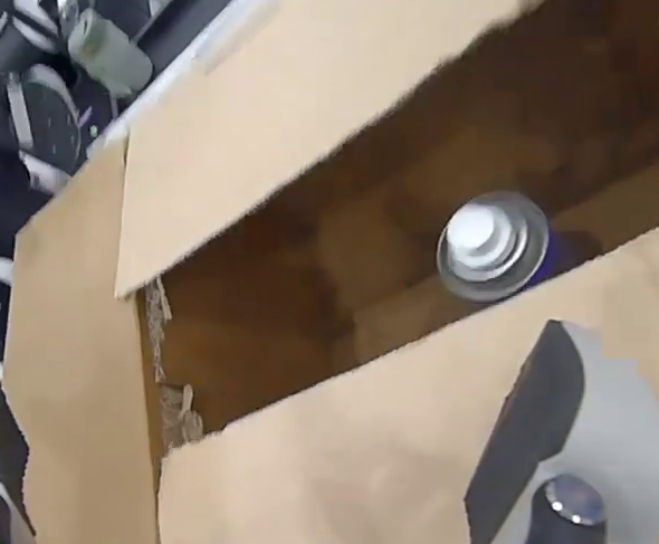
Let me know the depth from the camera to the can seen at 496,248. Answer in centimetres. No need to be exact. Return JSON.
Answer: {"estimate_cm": 26}
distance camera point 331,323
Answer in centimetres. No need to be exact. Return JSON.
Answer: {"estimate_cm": 35}
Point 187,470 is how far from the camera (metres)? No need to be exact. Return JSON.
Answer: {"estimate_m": 0.21}
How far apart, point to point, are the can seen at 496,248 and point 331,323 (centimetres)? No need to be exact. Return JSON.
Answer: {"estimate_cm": 13}
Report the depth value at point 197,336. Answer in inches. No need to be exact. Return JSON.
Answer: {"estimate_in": 10}
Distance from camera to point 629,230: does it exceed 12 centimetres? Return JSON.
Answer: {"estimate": true}
